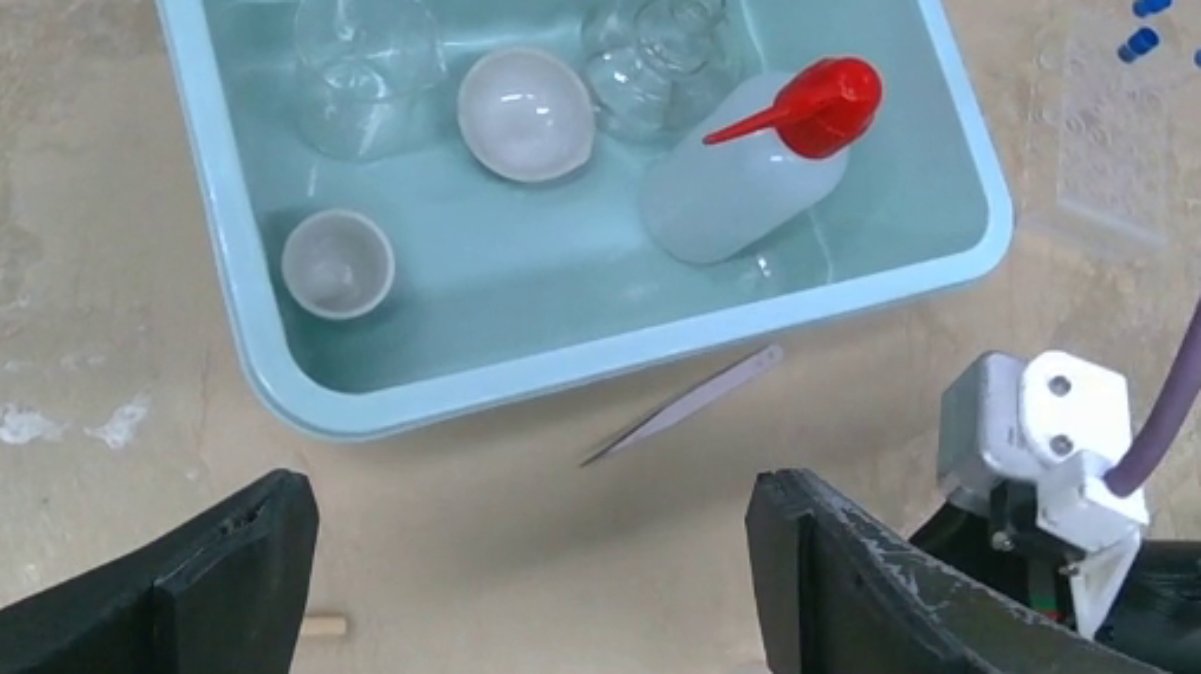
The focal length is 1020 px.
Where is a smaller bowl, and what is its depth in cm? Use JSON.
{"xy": [523, 98], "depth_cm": 47.7}
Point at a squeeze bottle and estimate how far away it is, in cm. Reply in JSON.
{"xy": [762, 161], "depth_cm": 41.3}
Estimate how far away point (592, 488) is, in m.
0.466
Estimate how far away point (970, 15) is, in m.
0.612
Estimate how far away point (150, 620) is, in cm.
9.2
